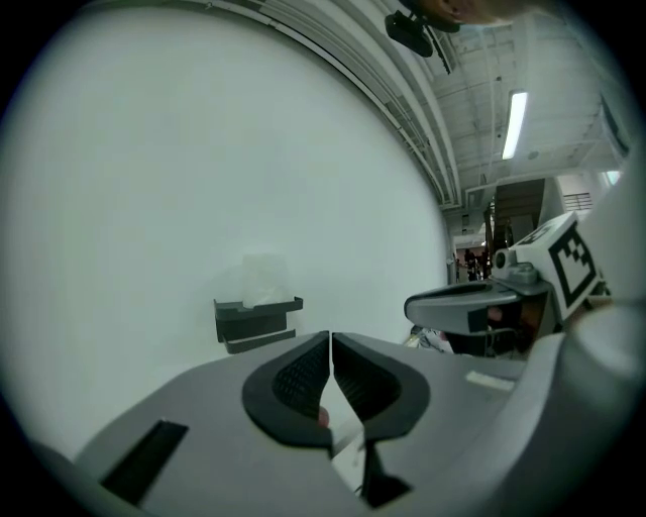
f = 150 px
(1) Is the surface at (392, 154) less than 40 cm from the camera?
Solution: No.
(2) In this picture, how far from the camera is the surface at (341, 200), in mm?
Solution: 581 mm.
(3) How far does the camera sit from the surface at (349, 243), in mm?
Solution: 589 mm.
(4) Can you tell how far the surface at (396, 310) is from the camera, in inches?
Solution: 33.4 in.
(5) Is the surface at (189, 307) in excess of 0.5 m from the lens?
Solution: No.
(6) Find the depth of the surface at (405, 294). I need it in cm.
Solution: 97.5 cm.
